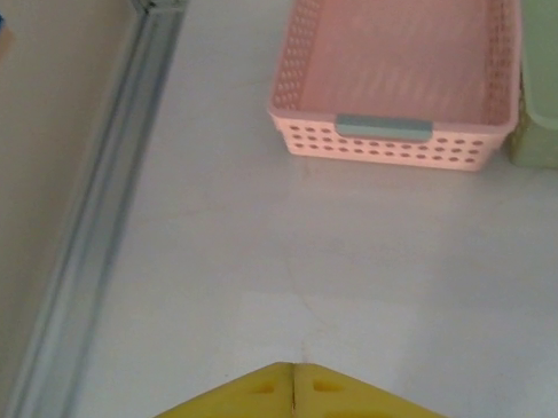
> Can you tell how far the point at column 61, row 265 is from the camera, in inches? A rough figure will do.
19 in
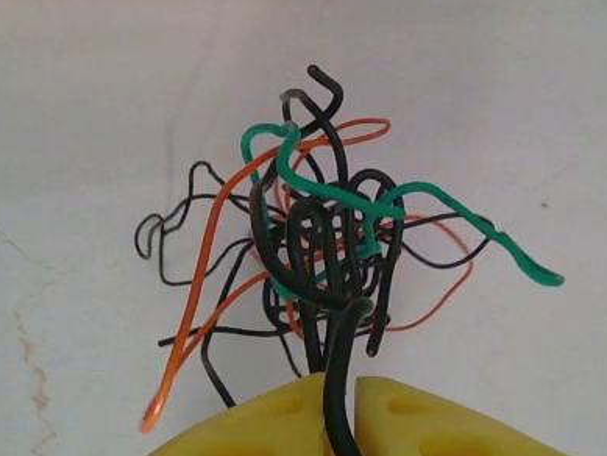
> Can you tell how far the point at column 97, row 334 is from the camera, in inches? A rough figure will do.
11 in
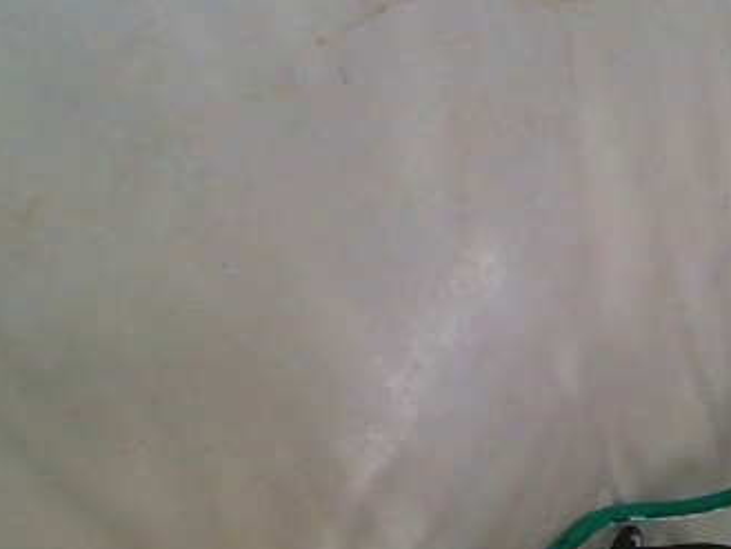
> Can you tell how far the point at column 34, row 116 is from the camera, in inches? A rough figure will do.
4 in
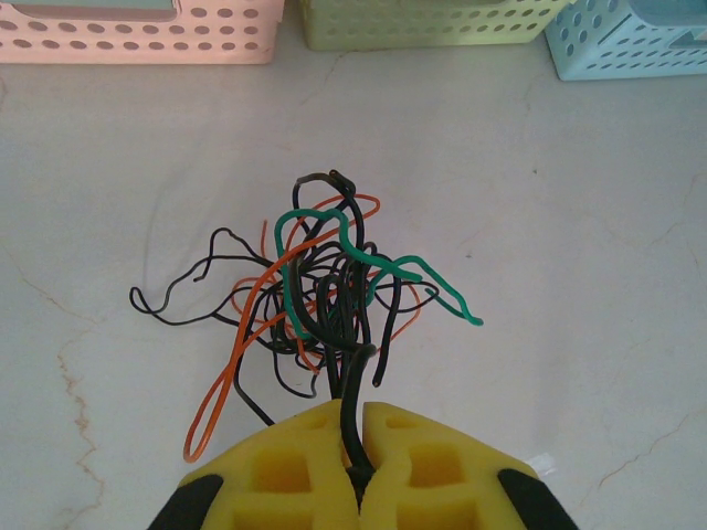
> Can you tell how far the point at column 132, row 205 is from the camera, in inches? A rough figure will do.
11 in
